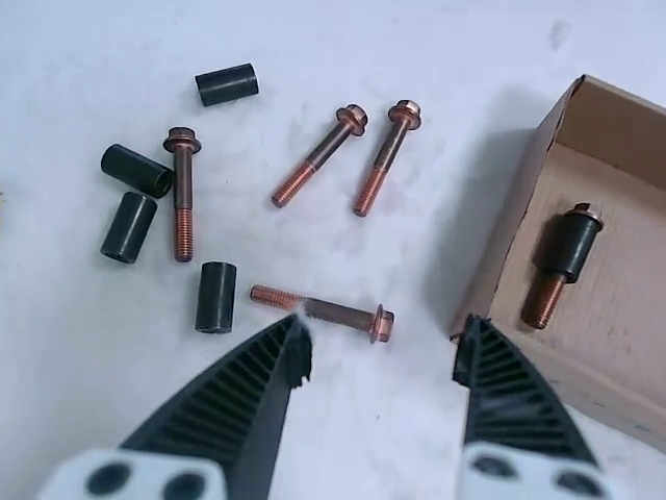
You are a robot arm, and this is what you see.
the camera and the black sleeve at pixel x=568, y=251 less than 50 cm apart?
yes
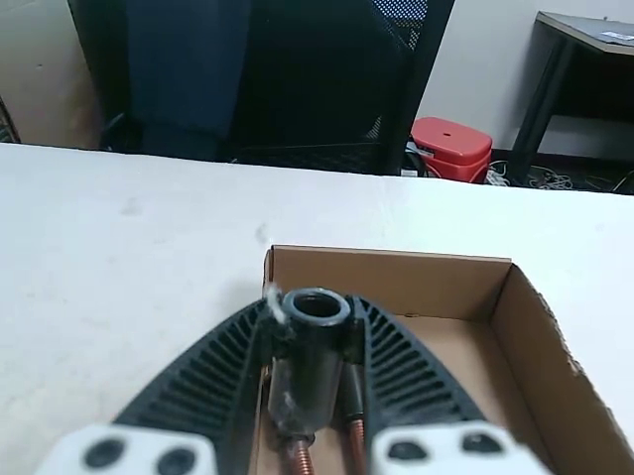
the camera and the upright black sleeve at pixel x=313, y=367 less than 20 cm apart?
yes
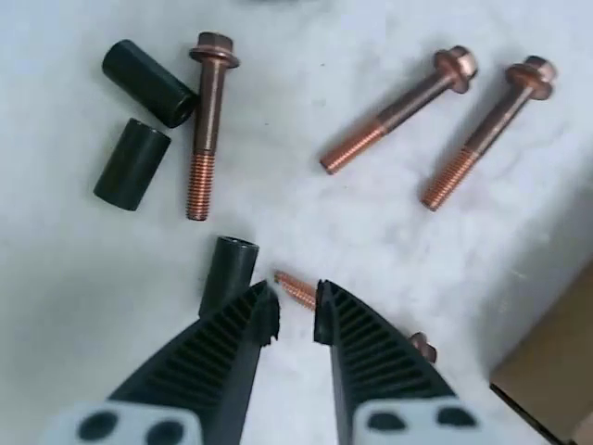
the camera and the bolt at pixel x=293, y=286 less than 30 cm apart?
yes
